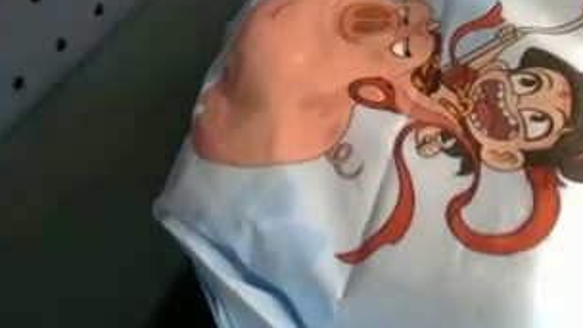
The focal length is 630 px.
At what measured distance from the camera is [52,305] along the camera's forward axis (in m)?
0.224

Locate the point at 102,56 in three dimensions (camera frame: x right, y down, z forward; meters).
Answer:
(-0.080, -0.046, 0.287)

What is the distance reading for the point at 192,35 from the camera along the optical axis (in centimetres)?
29.5

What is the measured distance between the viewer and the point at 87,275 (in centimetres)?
23.0

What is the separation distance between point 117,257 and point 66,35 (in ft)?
0.331

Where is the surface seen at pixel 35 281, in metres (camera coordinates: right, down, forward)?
(-0.087, 0.041, 0.229)

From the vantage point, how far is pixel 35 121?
0.876 feet

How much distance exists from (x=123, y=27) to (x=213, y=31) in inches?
1.55

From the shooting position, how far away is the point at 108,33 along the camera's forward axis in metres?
0.293

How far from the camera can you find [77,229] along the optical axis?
24.0 cm

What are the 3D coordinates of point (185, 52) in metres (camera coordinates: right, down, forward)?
(-0.045, -0.049, 0.289)

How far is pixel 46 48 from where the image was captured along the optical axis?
26.9 centimetres

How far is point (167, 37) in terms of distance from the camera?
0.294 metres

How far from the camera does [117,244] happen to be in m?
0.236
